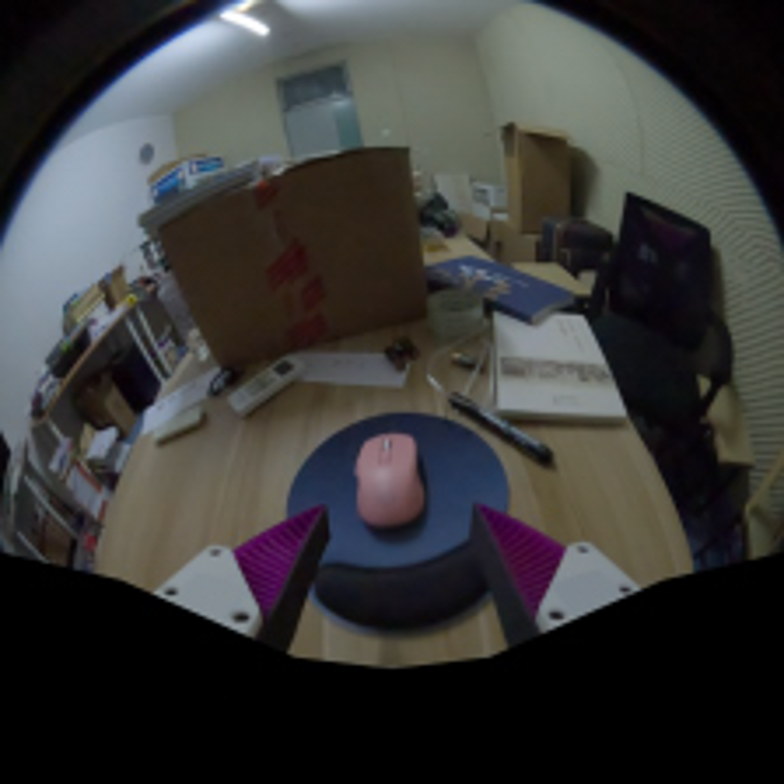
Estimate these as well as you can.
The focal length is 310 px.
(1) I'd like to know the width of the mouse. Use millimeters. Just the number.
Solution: 54
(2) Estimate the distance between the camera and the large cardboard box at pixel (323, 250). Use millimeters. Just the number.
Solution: 427
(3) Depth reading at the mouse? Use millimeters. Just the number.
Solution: 259
